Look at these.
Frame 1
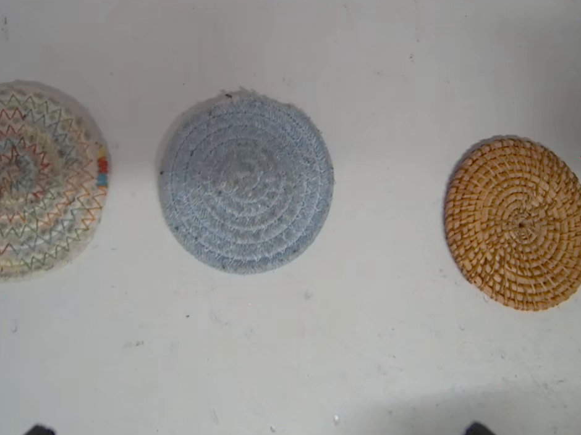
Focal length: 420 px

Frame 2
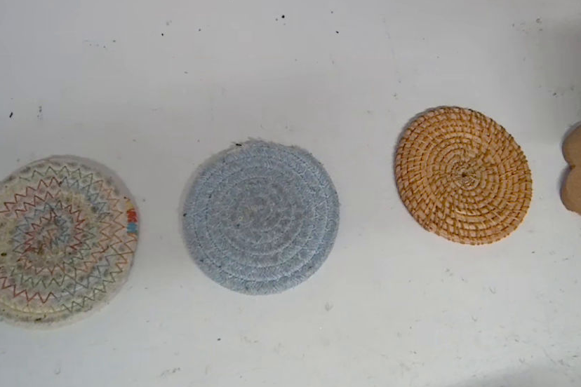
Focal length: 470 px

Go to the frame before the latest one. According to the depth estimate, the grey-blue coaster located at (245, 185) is 255 millimetres from the camera.
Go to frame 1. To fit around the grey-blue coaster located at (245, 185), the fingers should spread 108 millimetres.
